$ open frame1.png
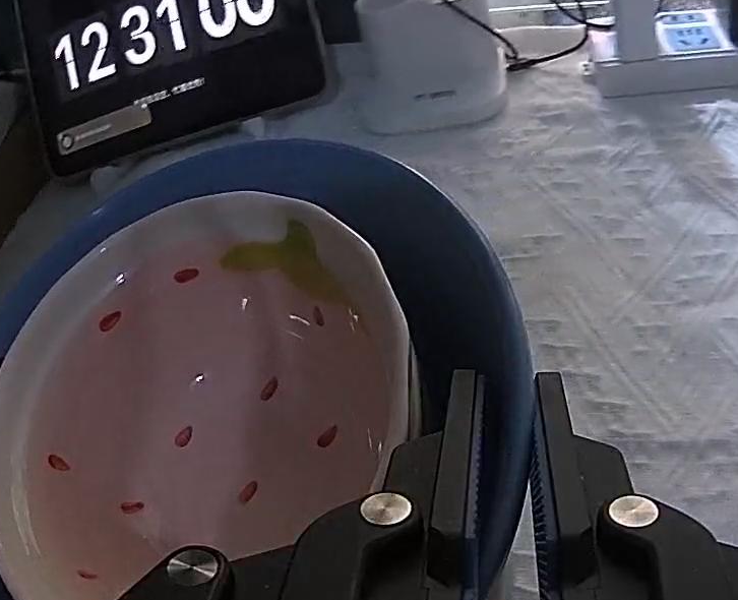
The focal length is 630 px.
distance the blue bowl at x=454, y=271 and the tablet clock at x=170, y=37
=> 38.2 centimetres
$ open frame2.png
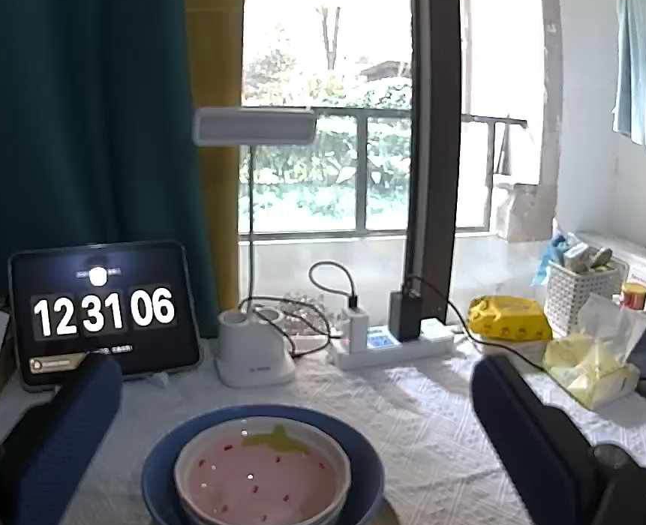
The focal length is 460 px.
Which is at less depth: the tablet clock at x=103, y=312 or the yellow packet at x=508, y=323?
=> the tablet clock
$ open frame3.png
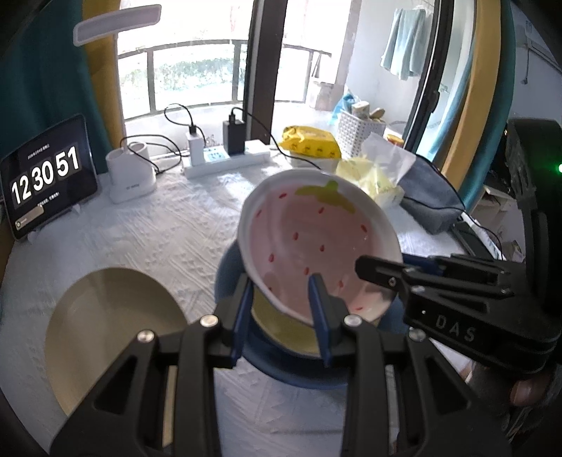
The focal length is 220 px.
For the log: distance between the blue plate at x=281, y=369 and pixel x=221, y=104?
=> 206.5 centimetres
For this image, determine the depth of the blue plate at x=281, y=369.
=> 12.1 centimetres
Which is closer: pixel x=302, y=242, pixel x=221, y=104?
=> pixel x=302, y=242
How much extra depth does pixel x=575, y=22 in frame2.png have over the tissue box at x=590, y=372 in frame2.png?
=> 150.8 centimetres
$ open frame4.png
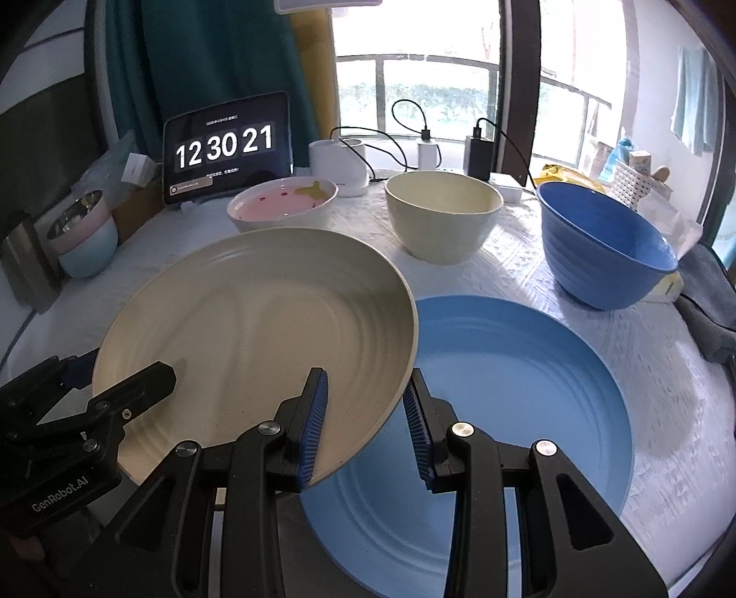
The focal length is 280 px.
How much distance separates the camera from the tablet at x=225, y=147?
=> 39.0 centimetres
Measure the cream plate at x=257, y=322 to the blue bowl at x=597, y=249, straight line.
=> 23.9 centimetres
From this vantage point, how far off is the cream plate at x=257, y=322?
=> 16.2 centimetres
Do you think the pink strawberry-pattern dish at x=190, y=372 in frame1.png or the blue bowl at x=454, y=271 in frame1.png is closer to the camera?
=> the blue bowl
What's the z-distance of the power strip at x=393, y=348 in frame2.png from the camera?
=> 64.2 centimetres
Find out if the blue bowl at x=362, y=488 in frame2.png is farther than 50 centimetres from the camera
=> no
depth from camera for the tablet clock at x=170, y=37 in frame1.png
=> 42.2 centimetres
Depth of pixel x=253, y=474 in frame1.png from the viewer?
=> 17.7 centimetres
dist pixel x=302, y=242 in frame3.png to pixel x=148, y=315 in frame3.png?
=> 17.4 centimetres
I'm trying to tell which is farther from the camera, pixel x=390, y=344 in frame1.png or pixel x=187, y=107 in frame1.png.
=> pixel x=187, y=107 in frame1.png
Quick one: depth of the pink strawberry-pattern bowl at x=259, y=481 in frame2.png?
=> 33.6 centimetres
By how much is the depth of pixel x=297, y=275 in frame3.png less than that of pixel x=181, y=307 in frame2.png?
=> 42.5 centimetres
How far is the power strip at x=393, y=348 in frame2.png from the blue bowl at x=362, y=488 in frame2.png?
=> 35.8 centimetres
